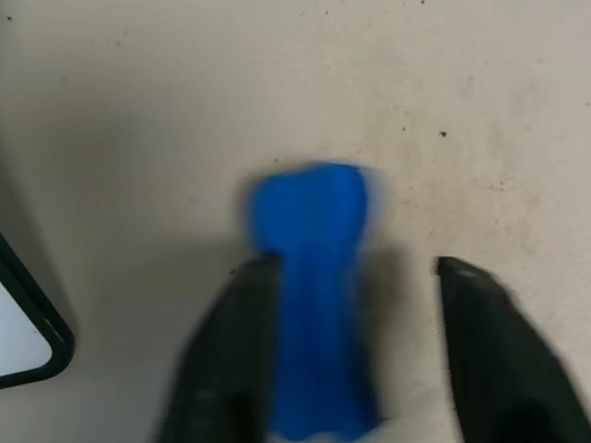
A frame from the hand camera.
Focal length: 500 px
### The eraser @ (312, 300): less than 6 cm from camera? Return a boolean.
false

### Work out which of pixel (508, 364) and pixel (0, 68) is closer to the camera. Tell me briefly.
It looks like pixel (508, 364) is nearer.

### Tell me how far it is between the eraser @ (312, 300) and pixel (20, 71). Tell me briefly.
Just about 11.2 cm.

### Is pixel (390, 54) at less than 10 cm from the camera? Return a boolean.
false

### Give me the depth of pixel (248, 225). Tell me briefly.
Close to 14.4 cm.

